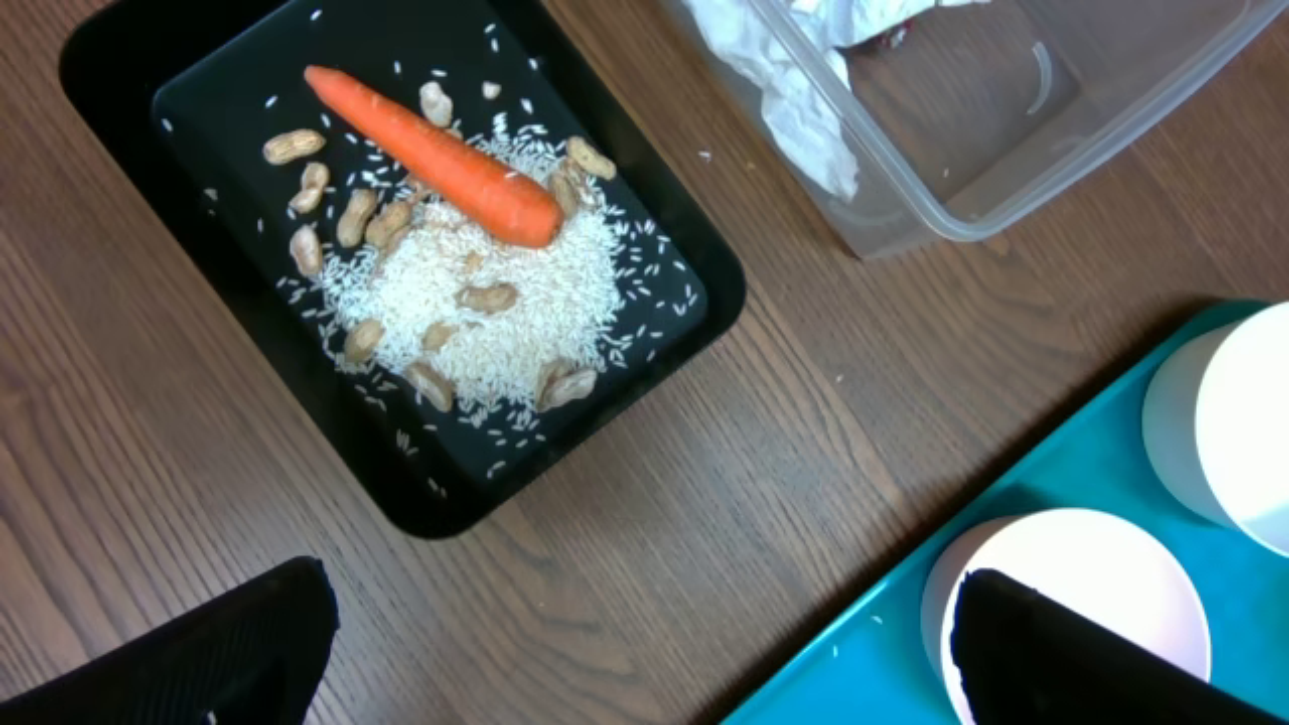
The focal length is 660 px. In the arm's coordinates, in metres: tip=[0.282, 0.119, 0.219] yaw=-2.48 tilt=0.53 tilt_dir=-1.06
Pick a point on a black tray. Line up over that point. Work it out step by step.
Black tray: at (117, 69)
Where the gripper would land: (601, 464)
Offset right in the picture ~ -0.224 m
Offset up in the picture ~ 0.177 m
Picture right, in the arm's axes = (cos(yaw), sin(yaw)) = (cos(-2.48), sin(-2.48)) = (-0.789, -0.614)
Picture up, in the arm's axes = (-sin(yaw), cos(yaw)) = (0.614, -0.789)
Move = offset right * picture right + offset up * picture up = -0.224 * (-0.789, -0.614) + 0.177 * (0.614, -0.789) = (0.285, -0.002) m
Goal = tip + move = (0.282, 0.119) + (0.285, -0.002) = (0.567, 0.117) m
Distance to move = sqrt(0.285**2 + (-0.002)**2) = 0.285 m
Already lined up (within 0.02 m)? 0.285 >= 0.02, so no
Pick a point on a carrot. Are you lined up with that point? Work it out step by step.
Carrot: at (498, 198)
Where the gripper would land: (601, 464)
Offset right in the picture ~ -0.049 m
Offset up in the picture ~ 0.118 m
Picture right, in the arm's axes = (cos(yaw), sin(yaw)) = (cos(-2.48), sin(-2.48)) = (-0.789, -0.614)
Picture up, in the arm's axes = (-sin(yaw), cos(yaw)) = (0.614, -0.789)
Move = offset right * picture right + offset up * picture up = -0.049 * (-0.789, -0.614) + 0.118 * (0.614, -0.789) = (0.111, -0.063) m
Goal = tip + move = (0.282, 0.119) + (0.111, -0.063) = (0.393, 0.056) m
Distance to move = sqrt(0.111**2 + (-0.063)**2) = 0.128 m
Lined up (within 0.02 m)? 0.128 >= 0.02, so no
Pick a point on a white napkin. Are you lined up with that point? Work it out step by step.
White napkin: at (802, 131)
Where the gripper would land: (601, 464)
Offset right in the picture ~ 0.094 m
Offset up in the picture ~ 0.164 m
Picture right, in the arm's axes = (cos(yaw), sin(yaw)) = (cos(-2.48), sin(-2.48)) = (-0.789, -0.614)
Picture up, in the arm's axes = (-sin(yaw), cos(yaw)) = (0.614, -0.789)
Move = offset right * picture right + offset up * picture up = 0.094 * (-0.789, -0.614) + 0.164 * (0.614, -0.789) = (0.027, -0.187) m
Goal = tip + move = (0.282, 0.119) + (0.027, -0.187) = (0.309, -0.068) m
Distance to move = sqrt(0.027**2 + (-0.187)**2) = 0.189 m
Lined up (within 0.02 m)? 0.189 >= 0.02, so no
